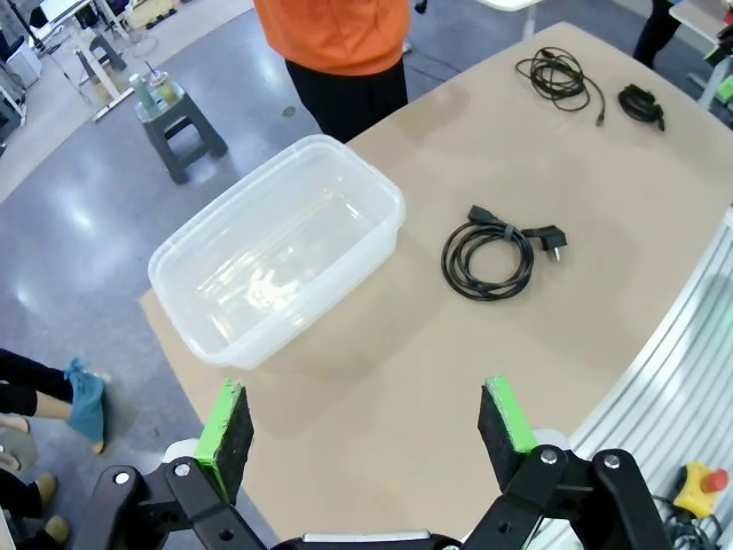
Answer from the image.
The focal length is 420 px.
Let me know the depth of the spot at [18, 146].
About 2.636 meters
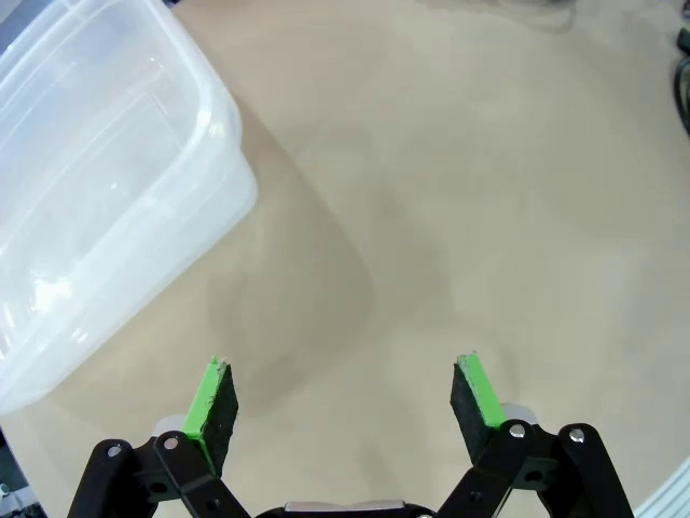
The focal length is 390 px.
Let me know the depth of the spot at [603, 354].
About 0.224 meters
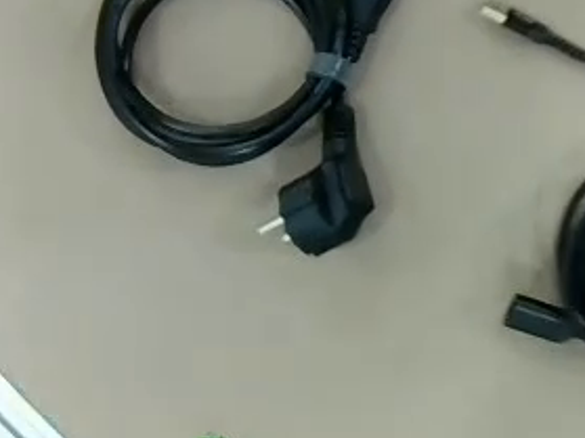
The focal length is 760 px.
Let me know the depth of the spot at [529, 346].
About 0.361 meters
